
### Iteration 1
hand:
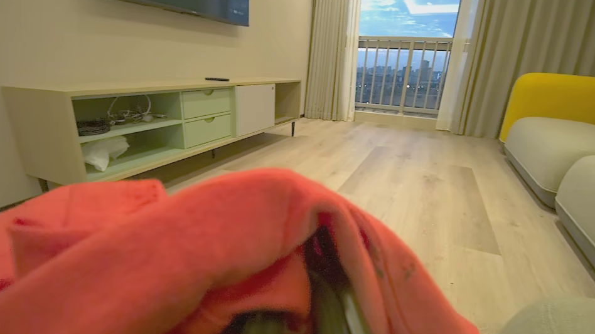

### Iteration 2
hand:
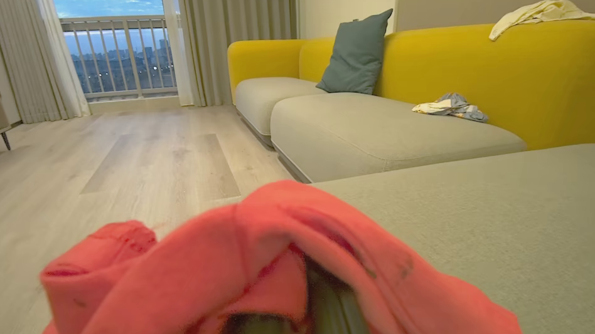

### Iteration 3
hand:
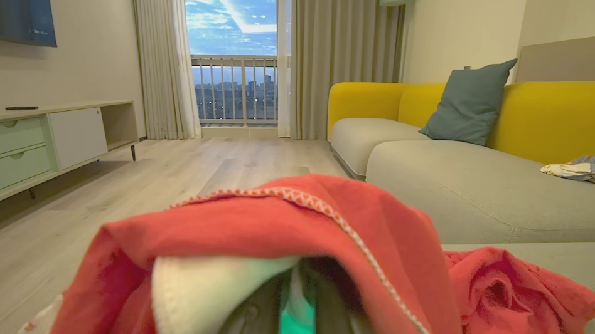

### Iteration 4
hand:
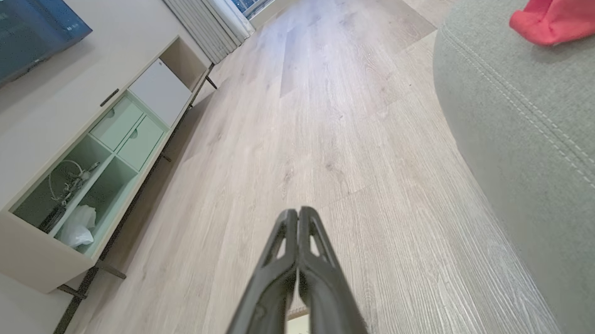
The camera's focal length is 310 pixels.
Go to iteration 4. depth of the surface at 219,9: 3.4 m
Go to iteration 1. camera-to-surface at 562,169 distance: 1.4 m
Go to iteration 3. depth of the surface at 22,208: 1.6 m
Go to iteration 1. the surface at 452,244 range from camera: 1.2 m
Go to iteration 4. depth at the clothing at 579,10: 0.2 m
